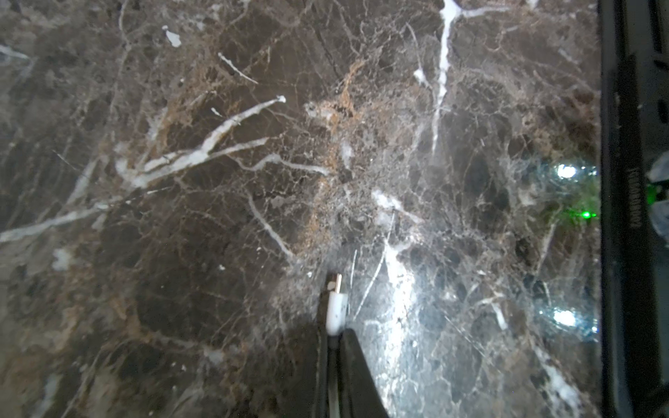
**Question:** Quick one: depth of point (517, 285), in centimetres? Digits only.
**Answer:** 11.6

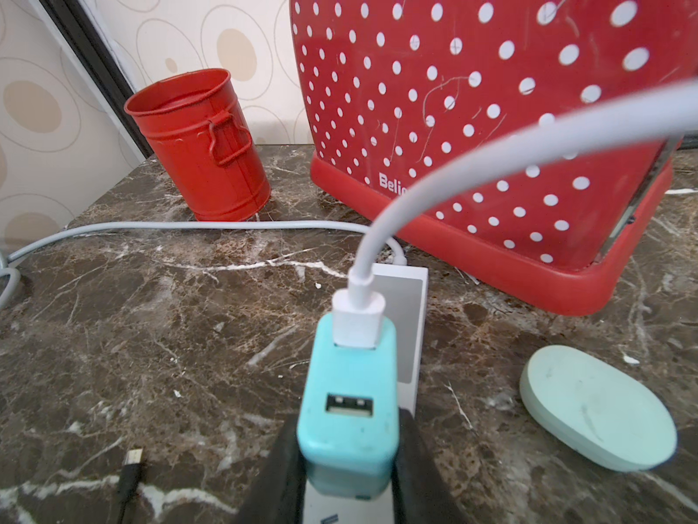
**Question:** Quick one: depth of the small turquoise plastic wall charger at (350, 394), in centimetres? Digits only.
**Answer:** 7.8

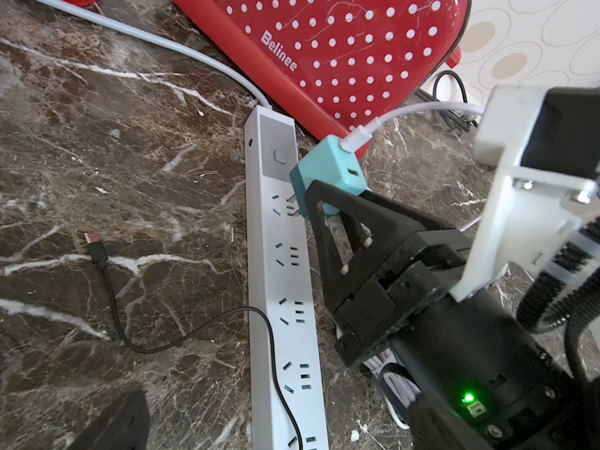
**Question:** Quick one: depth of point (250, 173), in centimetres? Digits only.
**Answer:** 28.4

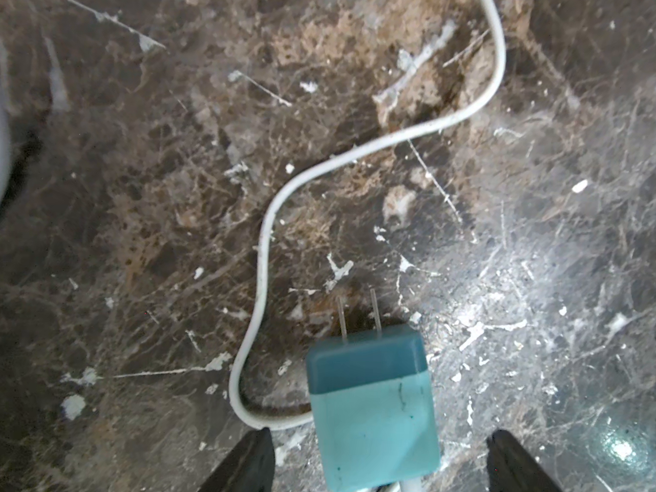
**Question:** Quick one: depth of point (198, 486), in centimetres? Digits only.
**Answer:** 14.0

